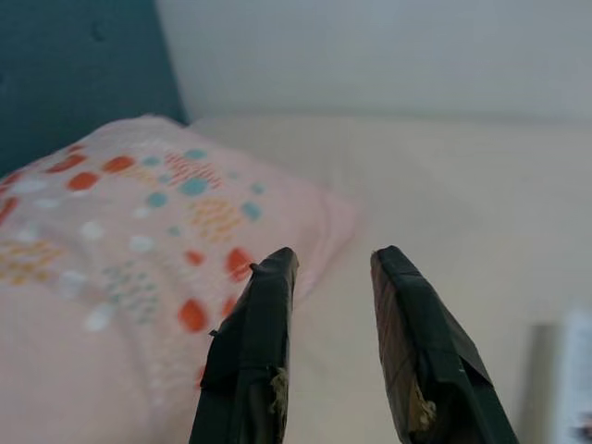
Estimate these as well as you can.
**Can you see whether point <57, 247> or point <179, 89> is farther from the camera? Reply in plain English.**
Point <179, 89> is further.

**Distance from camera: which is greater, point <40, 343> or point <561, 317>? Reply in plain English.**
Point <561, 317> is the more distant one.

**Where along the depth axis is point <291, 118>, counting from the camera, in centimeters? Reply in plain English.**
Its depth is about 89.0 cm.

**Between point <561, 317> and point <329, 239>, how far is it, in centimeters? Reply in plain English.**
30.5 cm or so.

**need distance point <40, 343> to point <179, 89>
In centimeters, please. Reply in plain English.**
73.5 cm

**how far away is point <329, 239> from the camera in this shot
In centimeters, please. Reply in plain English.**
Approximately 57.5 cm.

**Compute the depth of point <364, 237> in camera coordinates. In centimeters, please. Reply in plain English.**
56.8 cm or so.

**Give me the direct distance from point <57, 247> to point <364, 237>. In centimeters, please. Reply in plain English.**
Roughly 39.6 cm.

